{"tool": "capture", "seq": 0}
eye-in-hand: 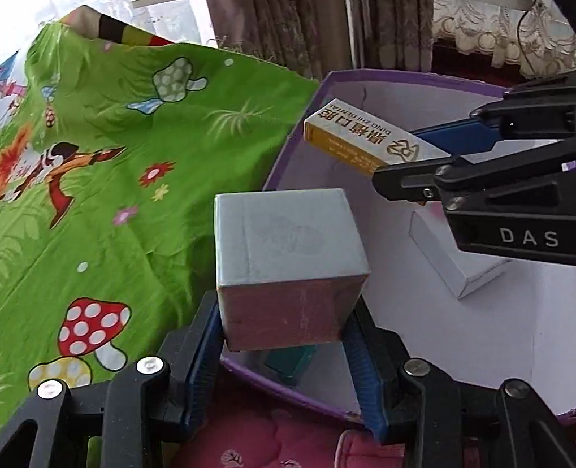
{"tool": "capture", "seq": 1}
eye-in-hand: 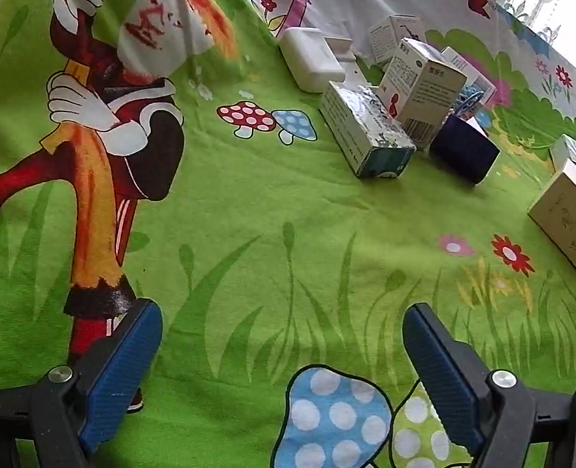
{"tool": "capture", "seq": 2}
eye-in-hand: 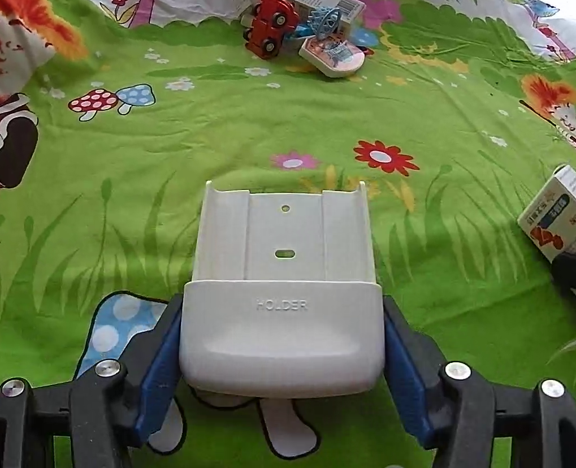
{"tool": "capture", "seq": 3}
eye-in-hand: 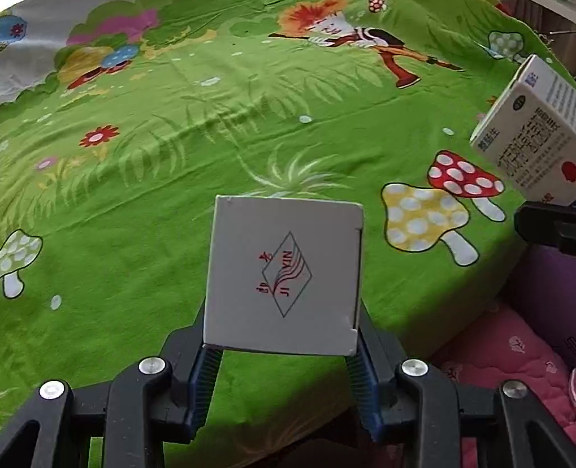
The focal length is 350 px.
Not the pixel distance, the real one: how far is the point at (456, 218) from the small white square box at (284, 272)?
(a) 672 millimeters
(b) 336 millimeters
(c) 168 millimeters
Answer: (c)
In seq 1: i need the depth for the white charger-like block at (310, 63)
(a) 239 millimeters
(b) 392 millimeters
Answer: (a)
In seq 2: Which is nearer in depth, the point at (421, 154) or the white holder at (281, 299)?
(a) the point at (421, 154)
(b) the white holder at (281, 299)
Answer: (b)
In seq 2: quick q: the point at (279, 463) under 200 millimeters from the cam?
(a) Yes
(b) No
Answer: (a)
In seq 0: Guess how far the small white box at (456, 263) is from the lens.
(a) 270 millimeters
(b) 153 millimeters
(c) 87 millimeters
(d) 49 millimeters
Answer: (a)
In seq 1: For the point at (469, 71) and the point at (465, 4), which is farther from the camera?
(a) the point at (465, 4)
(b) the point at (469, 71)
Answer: (a)
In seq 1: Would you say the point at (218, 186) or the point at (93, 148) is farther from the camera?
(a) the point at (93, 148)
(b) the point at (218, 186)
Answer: (b)
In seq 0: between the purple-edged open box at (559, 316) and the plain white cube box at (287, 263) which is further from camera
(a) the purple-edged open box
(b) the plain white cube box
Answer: (a)
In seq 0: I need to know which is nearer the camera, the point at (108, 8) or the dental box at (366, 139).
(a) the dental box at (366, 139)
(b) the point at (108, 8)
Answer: (a)
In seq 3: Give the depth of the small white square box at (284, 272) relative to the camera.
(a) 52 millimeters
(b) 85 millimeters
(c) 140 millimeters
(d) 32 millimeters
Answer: (b)
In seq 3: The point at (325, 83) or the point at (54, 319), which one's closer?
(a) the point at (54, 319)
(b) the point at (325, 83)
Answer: (a)
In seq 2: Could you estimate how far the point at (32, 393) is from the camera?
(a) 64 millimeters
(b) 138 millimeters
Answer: (a)
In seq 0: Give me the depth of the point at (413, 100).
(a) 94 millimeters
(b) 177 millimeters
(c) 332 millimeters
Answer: (c)
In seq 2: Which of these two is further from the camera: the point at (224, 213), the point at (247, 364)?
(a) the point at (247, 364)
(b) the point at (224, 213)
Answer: (b)
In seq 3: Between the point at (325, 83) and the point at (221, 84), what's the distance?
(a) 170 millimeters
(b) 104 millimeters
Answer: (b)
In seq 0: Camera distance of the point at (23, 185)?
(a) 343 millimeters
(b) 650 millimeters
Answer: (a)
